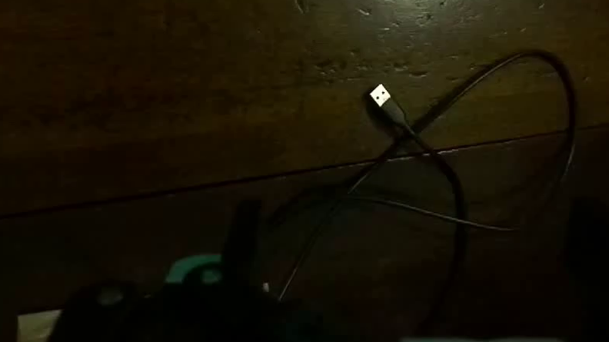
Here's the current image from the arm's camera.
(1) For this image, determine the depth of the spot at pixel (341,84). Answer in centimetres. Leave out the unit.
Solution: 41.7
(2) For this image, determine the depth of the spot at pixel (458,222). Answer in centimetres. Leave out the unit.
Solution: 47.2
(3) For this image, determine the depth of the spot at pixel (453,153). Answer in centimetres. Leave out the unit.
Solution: 46.0
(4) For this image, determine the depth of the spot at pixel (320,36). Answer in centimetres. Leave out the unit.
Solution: 40.4
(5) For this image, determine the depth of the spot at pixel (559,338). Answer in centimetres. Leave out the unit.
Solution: 53.1
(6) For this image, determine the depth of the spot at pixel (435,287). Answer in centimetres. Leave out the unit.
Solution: 48.0
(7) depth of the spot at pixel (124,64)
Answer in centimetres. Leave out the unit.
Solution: 36.9
